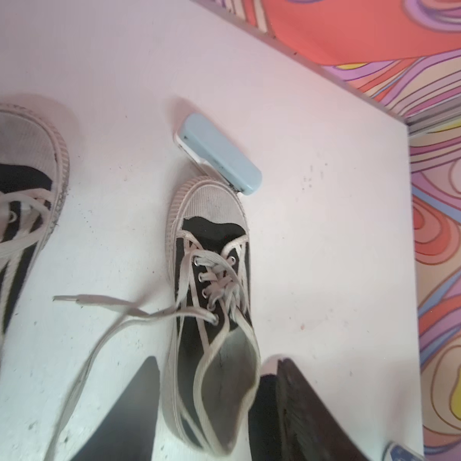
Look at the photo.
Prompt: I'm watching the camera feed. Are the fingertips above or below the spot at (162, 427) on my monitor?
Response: above

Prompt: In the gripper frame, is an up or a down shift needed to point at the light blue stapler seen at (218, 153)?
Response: up

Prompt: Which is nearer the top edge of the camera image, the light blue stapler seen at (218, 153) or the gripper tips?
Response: the light blue stapler seen at (218, 153)

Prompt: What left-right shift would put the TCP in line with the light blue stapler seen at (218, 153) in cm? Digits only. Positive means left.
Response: -0.4

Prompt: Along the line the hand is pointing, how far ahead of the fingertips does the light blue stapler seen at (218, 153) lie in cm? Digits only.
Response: 21.3

